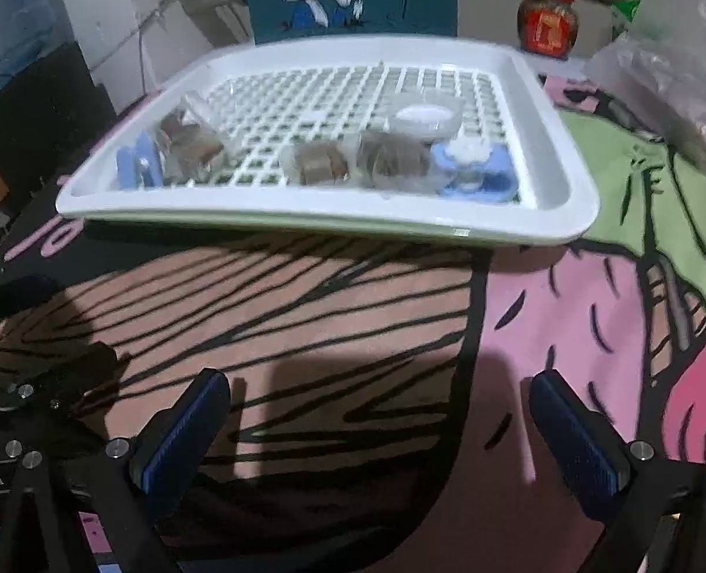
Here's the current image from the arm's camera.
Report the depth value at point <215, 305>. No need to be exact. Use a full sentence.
The estimated depth of point <215, 305> from the camera is 6 inches.
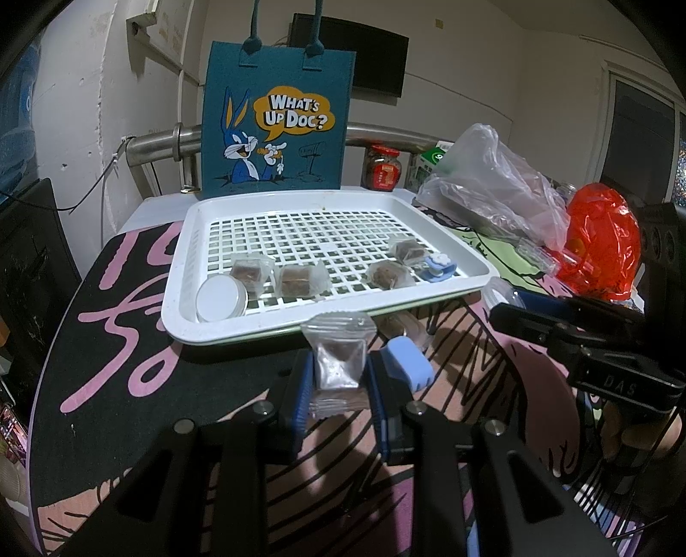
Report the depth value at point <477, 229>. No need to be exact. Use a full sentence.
The estimated depth of point <477, 229> from the camera is 17 inches.
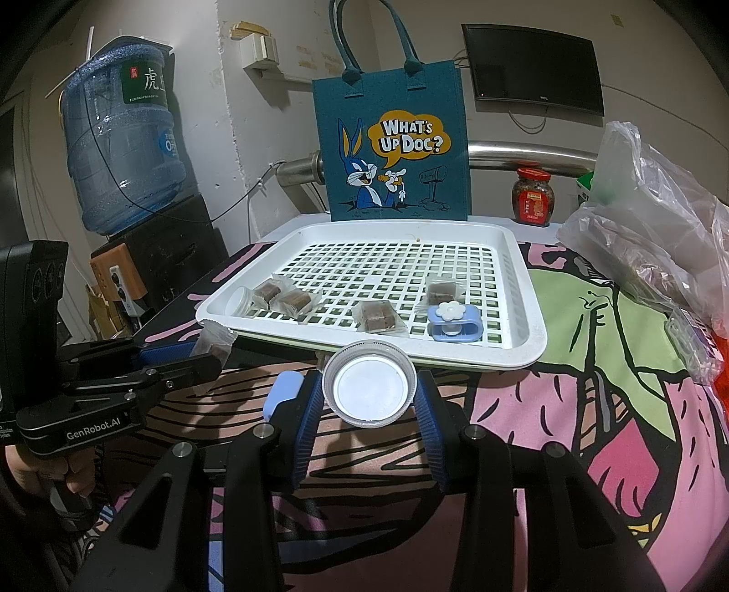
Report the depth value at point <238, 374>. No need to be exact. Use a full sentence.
The estimated depth of point <238, 374> from the camera is 9 inches.
